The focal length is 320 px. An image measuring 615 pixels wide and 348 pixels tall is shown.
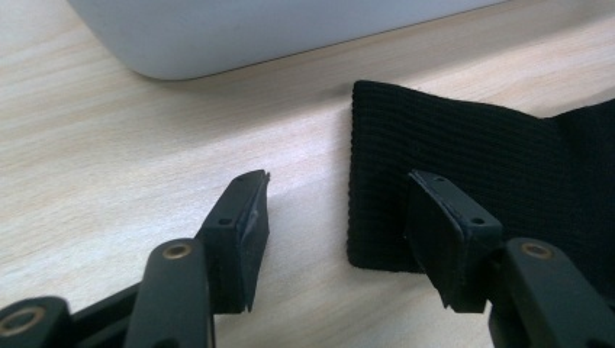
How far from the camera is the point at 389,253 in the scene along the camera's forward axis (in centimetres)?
9.8

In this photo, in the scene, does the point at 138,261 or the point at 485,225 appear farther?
the point at 138,261

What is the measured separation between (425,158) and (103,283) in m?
0.116

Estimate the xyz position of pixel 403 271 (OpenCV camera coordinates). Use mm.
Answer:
(33, 34, 108)

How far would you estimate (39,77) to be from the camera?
123 mm

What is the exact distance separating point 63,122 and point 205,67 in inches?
2.26

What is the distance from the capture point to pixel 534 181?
124mm

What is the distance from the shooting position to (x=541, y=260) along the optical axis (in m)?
0.061

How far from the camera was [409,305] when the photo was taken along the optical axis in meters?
0.115

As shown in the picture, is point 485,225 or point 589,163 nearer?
point 485,225

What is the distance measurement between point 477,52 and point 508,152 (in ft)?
0.216

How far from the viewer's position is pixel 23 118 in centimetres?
11.7

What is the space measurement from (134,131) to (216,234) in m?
0.077

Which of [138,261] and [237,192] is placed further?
[138,261]

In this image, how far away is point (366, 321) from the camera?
11.1cm

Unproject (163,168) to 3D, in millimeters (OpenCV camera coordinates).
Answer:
(-54, -2, 118)

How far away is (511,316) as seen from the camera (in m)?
0.062
